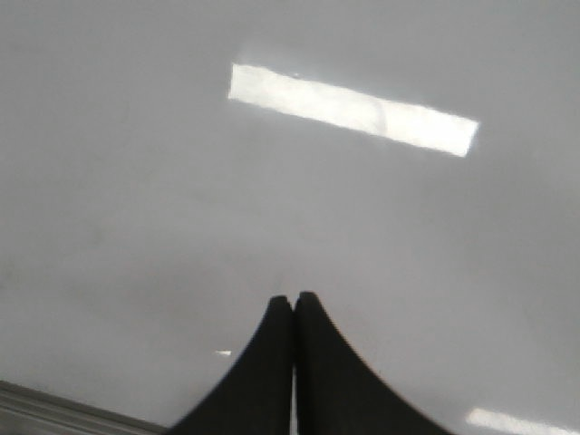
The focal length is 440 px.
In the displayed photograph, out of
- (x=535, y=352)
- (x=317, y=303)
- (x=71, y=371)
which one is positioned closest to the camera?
(x=317, y=303)

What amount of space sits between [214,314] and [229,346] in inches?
0.63

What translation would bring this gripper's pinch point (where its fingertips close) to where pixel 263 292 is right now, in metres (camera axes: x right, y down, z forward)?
(-0.015, 0.006, 0.084)

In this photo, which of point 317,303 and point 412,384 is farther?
point 412,384

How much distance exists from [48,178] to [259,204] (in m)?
0.092

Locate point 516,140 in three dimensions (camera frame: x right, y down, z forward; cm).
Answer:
(10.6, -3.2, 21.3)

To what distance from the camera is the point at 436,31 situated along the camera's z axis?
0.226m

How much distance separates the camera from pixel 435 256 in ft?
0.679

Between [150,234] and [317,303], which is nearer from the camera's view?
[317,303]

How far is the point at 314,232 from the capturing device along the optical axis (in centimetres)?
20.2

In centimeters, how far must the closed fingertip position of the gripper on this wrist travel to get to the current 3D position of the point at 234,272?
8.8

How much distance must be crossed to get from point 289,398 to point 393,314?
0.140 m

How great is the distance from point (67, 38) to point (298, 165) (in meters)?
0.123

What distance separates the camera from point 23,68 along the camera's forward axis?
0.670 feet

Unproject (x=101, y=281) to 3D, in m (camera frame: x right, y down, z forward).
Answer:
(-0.084, 0.032, 0.196)

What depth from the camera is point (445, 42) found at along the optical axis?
0.224 metres

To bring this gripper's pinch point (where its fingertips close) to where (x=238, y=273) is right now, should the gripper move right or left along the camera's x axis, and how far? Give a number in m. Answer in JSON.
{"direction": "left", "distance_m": 0.026}

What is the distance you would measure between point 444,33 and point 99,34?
0.168 m

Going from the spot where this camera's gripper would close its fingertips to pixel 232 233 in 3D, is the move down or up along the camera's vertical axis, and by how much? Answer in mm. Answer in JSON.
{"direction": "up", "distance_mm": 20}

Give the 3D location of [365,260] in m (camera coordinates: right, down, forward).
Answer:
(0.033, 0.024, 0.204)

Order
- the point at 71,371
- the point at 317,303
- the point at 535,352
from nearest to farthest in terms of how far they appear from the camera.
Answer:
the point at 317,303 < the point at 71,371 < the point at 535,352

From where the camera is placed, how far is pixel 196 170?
7.80 inches

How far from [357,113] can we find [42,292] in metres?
0.162

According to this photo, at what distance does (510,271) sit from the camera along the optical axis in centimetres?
20.9

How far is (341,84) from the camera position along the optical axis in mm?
215

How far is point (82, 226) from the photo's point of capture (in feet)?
0.644

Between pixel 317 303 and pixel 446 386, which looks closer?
pixel 317 303
